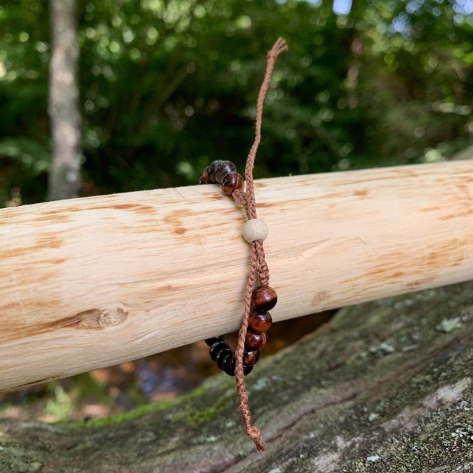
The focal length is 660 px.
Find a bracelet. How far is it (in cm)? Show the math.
Location: (257, 266)
Edges: (254, 444), (279, 37)
Span in pixels = sqrt((279 - 254)**2 + (444 - 37)**2) = 408 px
Actual span ~ 12.9 cm
Distance = focal length * actual span / span in pixels = 660 * 12.9 / 408 = 20.9 cm
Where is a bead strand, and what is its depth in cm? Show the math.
Location: (259, 293)
Edges: (230, 162), (249, 371)
Span in pixels = sqrt((249 - 230)**2 + (371 - 162)**2) = 210 px
Actual span ~ 6.8 cm
Distance = focal length * actual span / span in pixels = 660 * 6.8 / 210 = 21.4 cm
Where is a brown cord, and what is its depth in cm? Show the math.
Location: (257, 249)
Edges: (257, 446), (279, 37)
Span in pixels = sqrt((279 - 257)**2 + (446 - 37)**2) = 410 px
Actual span ~ 12.9 cm
Distance = focal length * actual span / span in pixels = 660 * 12.9 / 410 = 20.8 cm
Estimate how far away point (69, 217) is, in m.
0.20
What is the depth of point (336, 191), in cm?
23.1
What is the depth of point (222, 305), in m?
0.21
